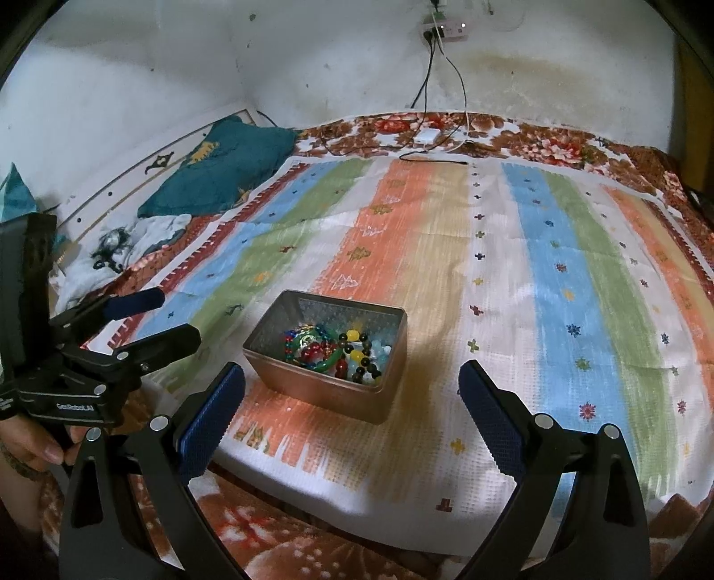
depth from camera for point (x=226, y=357)
No need to be exact. Tell me briefly.
In this image, the depth of point (x=226, y=357) is roughly 31 centimetres.

Point (x=481, y=292) and point (x=333, y=109): which is further from the camera? Tell me briefly.
Of point (x=481, y=292) and point (x=333, y=109), the more distant from the viewpoint is point (x=333, y=109).

How far from the camera would you say point (x=149, y=349) is? No need to be exact. Tell me briefly.
The distance between the lens and point (x=149, y=349) is 11 centimetres.

